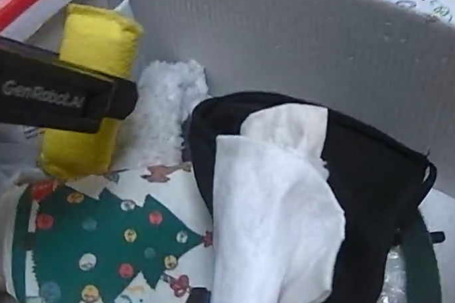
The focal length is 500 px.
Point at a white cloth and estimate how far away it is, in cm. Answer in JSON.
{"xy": [279, 217], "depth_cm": 14.0}
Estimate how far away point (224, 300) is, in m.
0.13
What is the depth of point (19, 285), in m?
0.17
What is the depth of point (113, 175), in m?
0.22
